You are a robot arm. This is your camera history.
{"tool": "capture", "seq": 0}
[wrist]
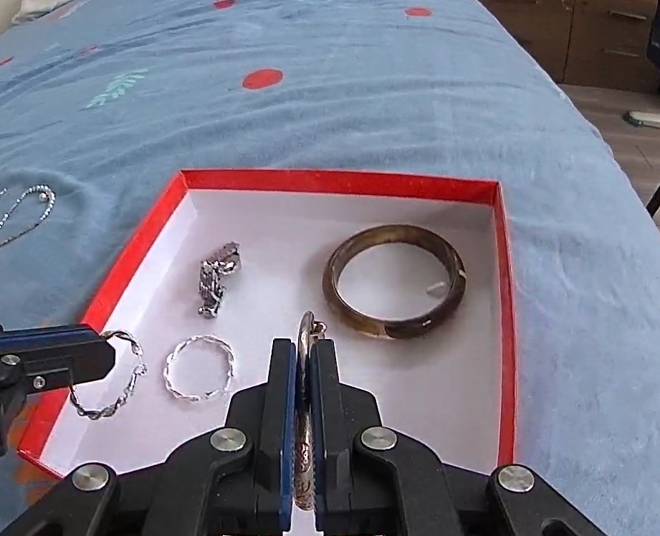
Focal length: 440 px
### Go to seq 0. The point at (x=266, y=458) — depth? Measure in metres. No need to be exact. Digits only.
0.07

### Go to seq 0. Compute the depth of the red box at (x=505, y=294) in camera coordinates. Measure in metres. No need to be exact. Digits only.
0.19

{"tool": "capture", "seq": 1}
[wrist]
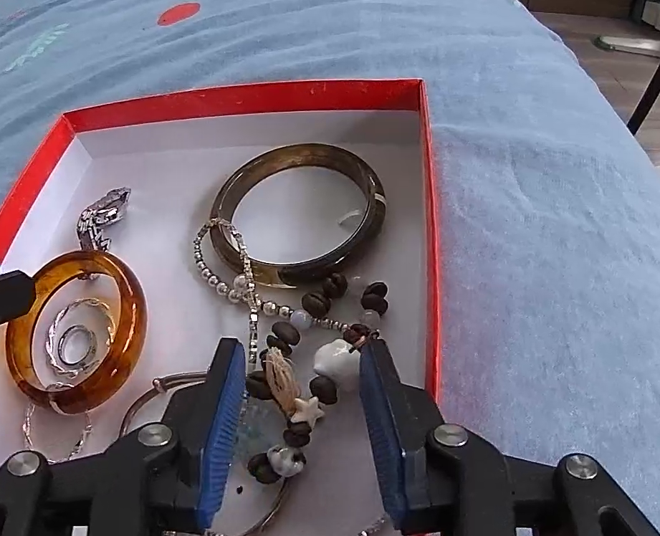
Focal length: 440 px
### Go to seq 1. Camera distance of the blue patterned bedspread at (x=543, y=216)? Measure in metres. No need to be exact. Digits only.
0.18

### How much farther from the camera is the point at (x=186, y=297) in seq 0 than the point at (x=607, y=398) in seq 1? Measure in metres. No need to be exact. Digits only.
0.12

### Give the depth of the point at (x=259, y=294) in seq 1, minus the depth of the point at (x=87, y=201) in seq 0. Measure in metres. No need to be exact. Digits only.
-0.14

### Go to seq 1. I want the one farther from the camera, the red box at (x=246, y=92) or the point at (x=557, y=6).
point at (x=557, y=6)

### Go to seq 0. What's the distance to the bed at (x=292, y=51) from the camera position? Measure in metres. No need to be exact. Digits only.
0.49

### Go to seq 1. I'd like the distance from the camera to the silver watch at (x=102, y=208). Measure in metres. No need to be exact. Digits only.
0.20

